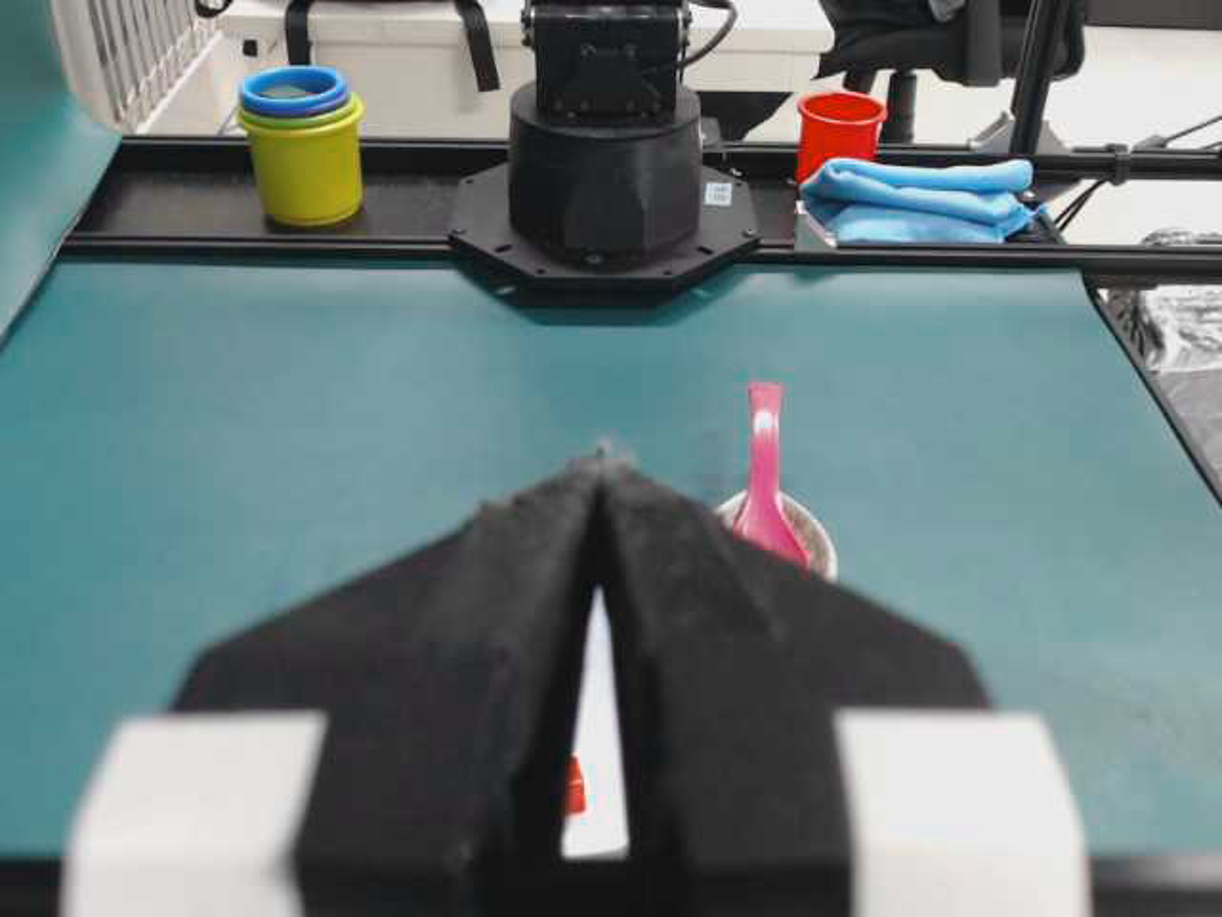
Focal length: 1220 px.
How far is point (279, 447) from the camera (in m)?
0.581
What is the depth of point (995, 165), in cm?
89.7
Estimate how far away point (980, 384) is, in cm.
63.8
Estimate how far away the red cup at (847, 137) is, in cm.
84.5
